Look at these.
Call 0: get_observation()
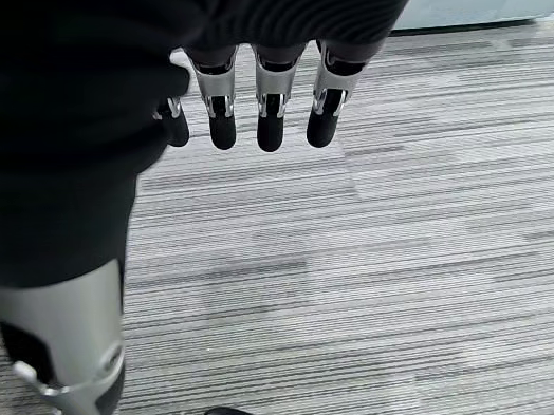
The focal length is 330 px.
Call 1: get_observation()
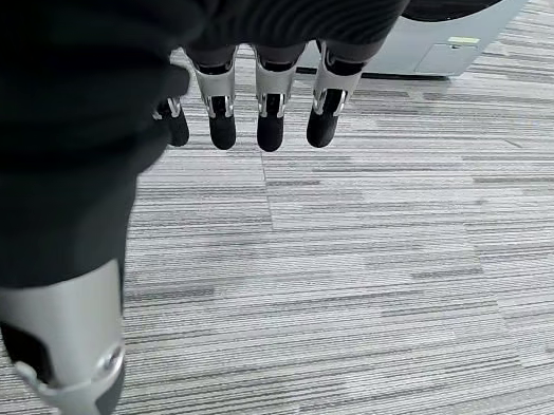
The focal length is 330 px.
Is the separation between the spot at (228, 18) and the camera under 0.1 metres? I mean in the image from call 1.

yes

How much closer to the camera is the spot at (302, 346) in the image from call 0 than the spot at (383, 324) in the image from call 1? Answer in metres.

0.085 metres

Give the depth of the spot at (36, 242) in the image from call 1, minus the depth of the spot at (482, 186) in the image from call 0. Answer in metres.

-0.650 metres

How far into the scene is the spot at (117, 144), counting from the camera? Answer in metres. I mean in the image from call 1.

0.053 metres

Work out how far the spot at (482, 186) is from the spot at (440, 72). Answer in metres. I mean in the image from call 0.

0.310 metres

